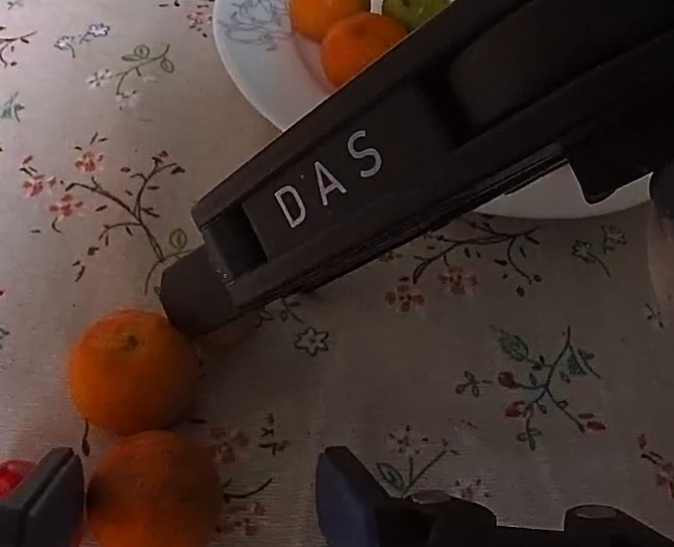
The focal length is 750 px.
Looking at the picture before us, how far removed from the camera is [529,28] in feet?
0.253

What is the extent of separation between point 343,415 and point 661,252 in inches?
3.93

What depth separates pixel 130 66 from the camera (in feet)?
0.915

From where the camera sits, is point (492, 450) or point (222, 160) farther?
point (222, 160)

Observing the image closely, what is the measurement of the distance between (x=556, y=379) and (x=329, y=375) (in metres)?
0.065

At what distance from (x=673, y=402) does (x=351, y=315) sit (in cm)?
10.0

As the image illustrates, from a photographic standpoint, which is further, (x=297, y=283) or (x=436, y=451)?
(x=436, y=451)

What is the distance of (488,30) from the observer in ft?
0.263

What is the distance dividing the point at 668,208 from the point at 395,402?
101 millimetres

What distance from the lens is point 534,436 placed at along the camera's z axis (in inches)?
7.68

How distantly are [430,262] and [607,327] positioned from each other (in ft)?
0.193

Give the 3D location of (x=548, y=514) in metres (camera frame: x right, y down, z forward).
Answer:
(0.056, 0.060, 0.181)

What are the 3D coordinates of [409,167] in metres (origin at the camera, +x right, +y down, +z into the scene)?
(0.009, -0.013, 0.093)

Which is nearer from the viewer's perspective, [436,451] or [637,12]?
[637,12]

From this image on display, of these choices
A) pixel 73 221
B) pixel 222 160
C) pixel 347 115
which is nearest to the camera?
pixel 347 115

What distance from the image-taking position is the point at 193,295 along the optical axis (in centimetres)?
17.5

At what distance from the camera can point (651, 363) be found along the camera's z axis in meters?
0.214

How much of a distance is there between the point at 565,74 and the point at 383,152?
2.7 centimetres

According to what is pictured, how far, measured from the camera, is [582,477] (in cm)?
18.8

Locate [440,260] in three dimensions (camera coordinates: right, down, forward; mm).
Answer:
(32, -4, 232)

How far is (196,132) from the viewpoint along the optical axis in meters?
0.260

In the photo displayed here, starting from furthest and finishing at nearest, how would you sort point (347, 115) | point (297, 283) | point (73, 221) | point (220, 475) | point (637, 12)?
1. point (73, 221)
2. point (220, 475)
3. point (297, 283)
4. point (347, 115)
5. point (637, 12)

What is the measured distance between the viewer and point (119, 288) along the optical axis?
21.4 centimetres
